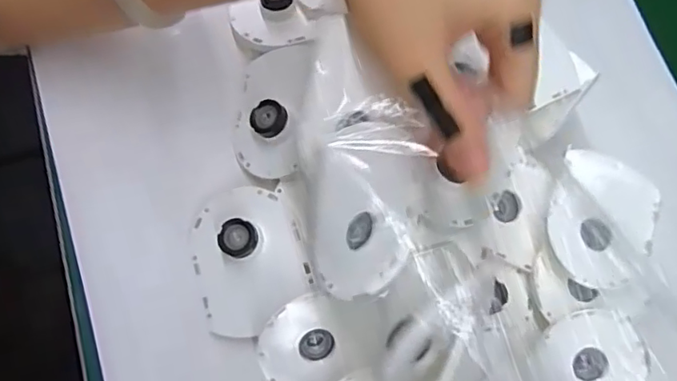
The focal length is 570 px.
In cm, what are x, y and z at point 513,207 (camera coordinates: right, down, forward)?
(9.8, 1.0, 31.8)

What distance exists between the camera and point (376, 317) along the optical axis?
27.9 centimetres

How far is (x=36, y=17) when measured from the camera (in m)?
0.266

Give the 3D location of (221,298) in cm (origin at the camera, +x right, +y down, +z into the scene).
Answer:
(-6.0, 5.5, 29.1)

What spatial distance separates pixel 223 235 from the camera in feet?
0.929

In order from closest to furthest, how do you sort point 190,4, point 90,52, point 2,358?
point 190,4
point 90,52
point 2,358

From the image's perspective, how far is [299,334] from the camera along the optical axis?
277 millimetres

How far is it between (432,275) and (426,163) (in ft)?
0.179

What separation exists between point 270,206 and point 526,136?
148 millimetres

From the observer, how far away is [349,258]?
25.0cm

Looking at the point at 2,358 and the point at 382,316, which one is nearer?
the point at 382,316

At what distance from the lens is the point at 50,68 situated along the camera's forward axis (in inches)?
12.75

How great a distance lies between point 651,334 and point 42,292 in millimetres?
500

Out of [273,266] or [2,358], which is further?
[2,358]

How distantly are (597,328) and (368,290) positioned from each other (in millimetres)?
129

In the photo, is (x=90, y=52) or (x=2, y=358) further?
(x=2, y=358)

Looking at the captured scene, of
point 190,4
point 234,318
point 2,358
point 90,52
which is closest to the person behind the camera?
point 190,4

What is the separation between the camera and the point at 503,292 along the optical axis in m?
0.299

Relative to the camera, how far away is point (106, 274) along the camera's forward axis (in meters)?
0.299

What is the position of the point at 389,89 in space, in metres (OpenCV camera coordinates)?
(0.020, -0.039, 0.220)

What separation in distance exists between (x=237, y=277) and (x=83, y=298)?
83 millimetres

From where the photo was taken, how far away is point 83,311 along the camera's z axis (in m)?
0.297
